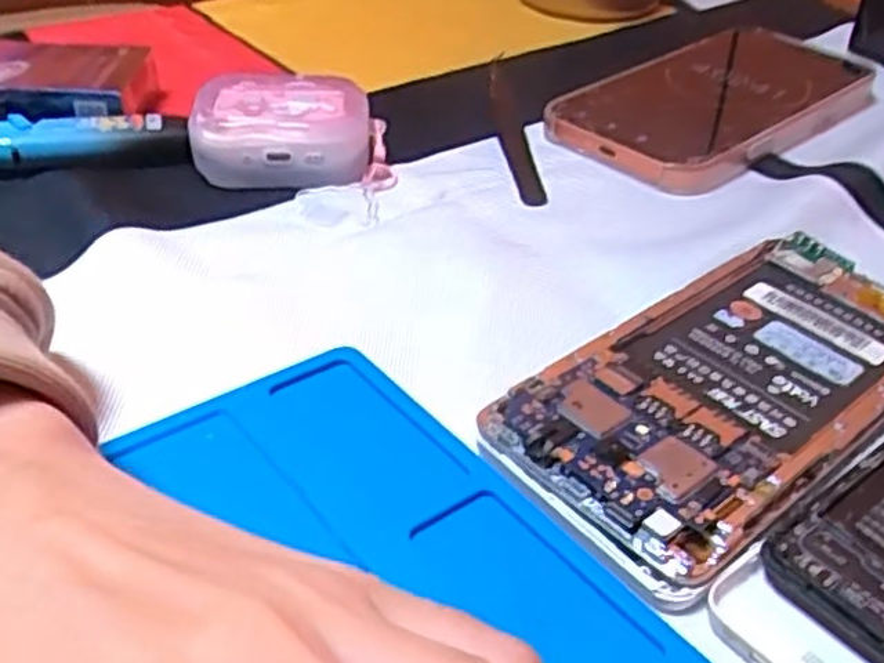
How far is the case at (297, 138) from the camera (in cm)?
34.7
